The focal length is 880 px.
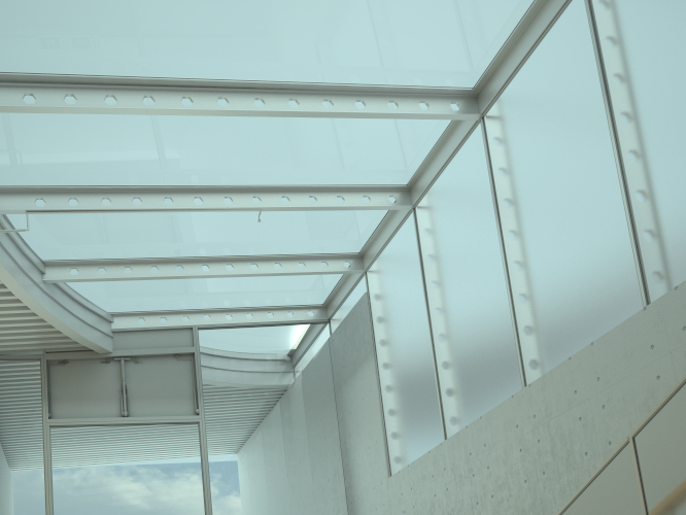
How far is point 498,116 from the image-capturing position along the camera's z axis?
810cm

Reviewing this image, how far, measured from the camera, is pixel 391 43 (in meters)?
7.59

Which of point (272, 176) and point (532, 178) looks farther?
point (272, 176)

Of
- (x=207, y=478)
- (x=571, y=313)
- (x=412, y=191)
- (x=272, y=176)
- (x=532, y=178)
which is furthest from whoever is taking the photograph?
(x=207, y=478)

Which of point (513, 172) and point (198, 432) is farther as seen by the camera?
point (198, 432)

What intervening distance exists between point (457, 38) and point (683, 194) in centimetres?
271

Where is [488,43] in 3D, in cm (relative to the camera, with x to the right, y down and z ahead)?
(120, -170, 782)

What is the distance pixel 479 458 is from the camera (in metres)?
7.93

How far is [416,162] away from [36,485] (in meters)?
6.05

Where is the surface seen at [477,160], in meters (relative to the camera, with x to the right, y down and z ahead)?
(1.23, -0.85, 8.45)

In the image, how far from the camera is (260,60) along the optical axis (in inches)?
295

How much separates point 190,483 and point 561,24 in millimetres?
7121

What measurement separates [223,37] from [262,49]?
1.15 feet

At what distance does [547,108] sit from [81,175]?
4263 millimetres

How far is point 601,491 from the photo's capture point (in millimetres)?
3505

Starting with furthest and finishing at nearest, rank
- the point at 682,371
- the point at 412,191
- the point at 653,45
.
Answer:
the point at 412,191 → the point at 653,45 → the point at 682,371

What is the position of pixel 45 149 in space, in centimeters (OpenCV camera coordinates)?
(-260, -90, 811)

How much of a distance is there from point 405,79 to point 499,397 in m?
2.85

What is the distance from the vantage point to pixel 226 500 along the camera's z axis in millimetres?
11209

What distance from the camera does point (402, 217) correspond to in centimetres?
1012

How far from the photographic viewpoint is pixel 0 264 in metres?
8.74

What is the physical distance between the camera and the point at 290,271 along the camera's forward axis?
36.2 feet

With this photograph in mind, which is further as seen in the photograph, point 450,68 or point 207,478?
point 207,478
